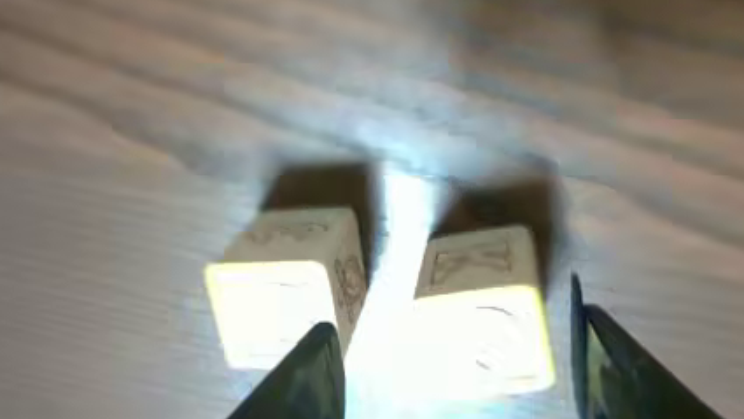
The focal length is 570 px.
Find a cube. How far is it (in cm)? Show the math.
Location: (477, 340)
Edges: (461, 233), (485, 394)
Apparent size = √((485 - 461)² + (394 - 233)²) = 163 px
Real size ≈ 4.1 cm
Distance from the camera = focal length × real size / apparent size = 570 × 4.1 / 163 = 14.3 cm
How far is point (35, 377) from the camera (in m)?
0.194
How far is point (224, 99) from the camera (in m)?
0.155
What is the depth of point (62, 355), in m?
0.190
